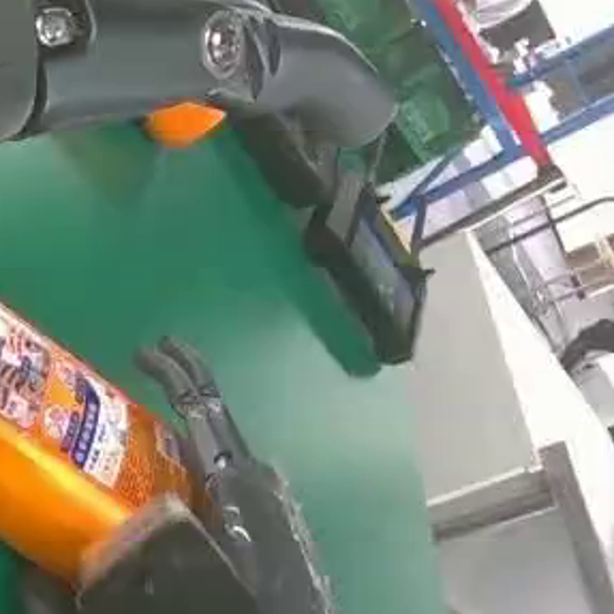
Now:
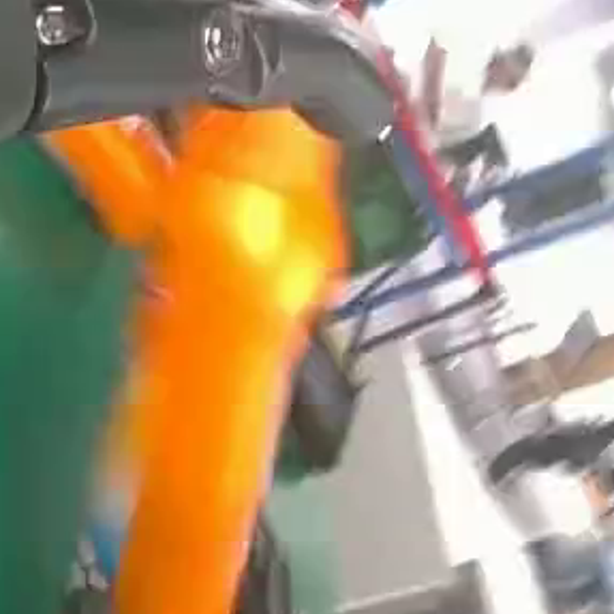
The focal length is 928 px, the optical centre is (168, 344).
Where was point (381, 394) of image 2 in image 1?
[445, 286]
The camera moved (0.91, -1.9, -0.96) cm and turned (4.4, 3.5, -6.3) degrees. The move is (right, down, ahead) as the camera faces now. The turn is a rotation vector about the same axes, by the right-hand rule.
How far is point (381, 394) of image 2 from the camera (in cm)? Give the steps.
Match in image 1: (445, 286)
Lens distortion: small
Without the rotation = (445, 286) rotated by (-4.4, -3.5, 6.3) degrees = (385, 385)
Disparity in y = 385 - 394 = -9 px, too small to triangulate
Depth by eye: about 180.9 cm
